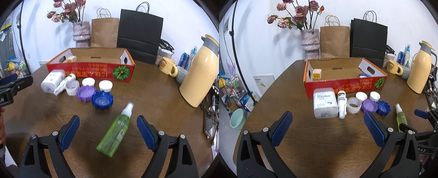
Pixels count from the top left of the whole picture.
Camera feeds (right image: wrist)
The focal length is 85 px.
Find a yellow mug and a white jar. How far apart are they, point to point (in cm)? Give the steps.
Yellow mug: pixel (393, 67), depth ≈ 43.8 cm
White jar: pixel (325, 104), depth ≈ 20.9 cm
Gap across the image ≈ 49.0 cm
Depth gap = 43.8 - 20.9 = 22.9 cm
Total distance = sqrt(gap across the image^2 + depth gap^2) = sqrt(49.0^2 + 22.9^2) = 54.1 cm
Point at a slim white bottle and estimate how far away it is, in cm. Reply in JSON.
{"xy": [342, 103], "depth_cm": 23.1}
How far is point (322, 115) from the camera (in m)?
0.216
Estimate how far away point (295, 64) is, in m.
0.552
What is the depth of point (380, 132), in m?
0.060
